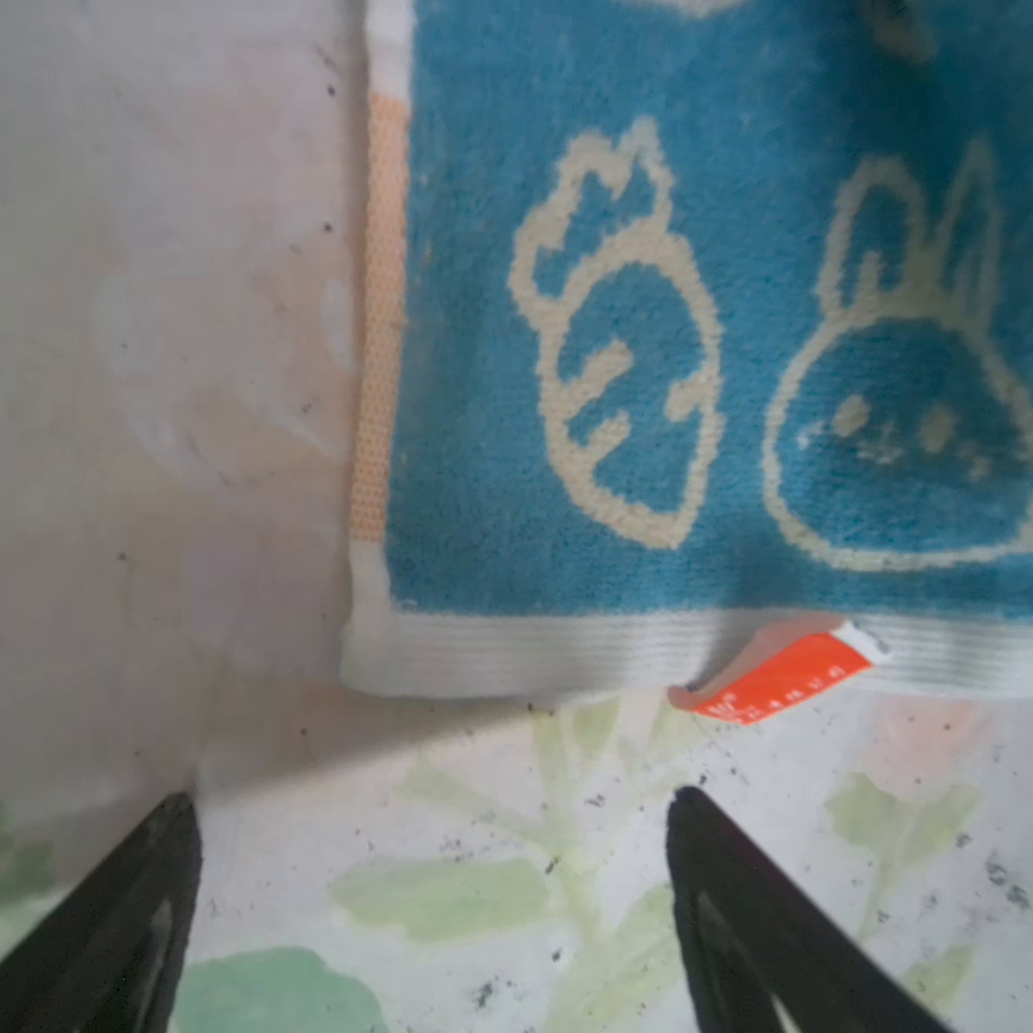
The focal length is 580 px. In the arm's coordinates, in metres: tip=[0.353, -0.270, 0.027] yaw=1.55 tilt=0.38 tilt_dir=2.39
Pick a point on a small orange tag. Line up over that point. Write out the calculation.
Small orange tag: at (821, 658)
Where the gripper would land: (413, 778)
Gap right in the picture ≈ 0.067 m
Gap up in the picture ≈ 0.024 m
Picture right, in the arm's axes = (cos(yaw), sin(yaw)) = (cos(1.55), sin(1.55)) = (0.021, 1.000)
Picture up, in the arm's axes = (-sin(yaw), cos(yaw)) = (-1.000, 0.021)
Move = gap right * picture right + gap up * picture up = 0.067 * (0.021, 1.000) + 0.024 * (-1.000, 0.021) = (-0.023, 0.068) m
Goal = tip + move = (0.353, -0.270) + (-0.023, 0.068) = (0.330, -0.202) m
Length of the move = sqrt((-0.023)^2 + 0.068^2) = 0.072 m
Already lined up (within 0.02 m)? 0.072 >= 0.02, so no
